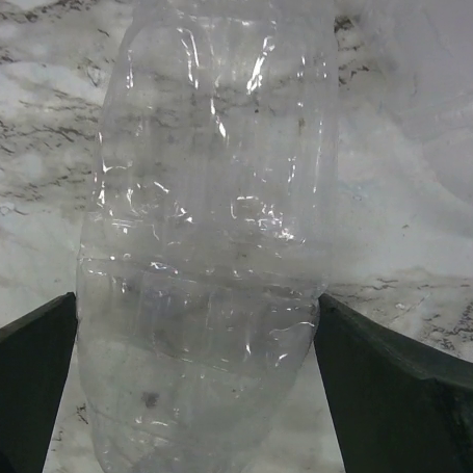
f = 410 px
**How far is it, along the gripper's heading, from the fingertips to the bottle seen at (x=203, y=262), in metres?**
About 0.024 m.

